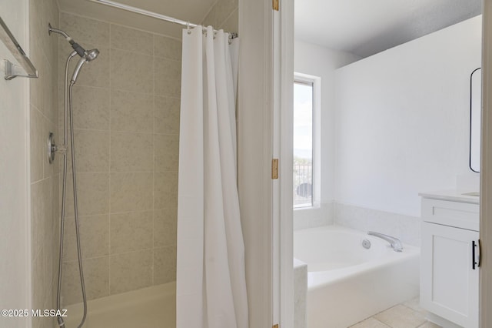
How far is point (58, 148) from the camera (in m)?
1.443
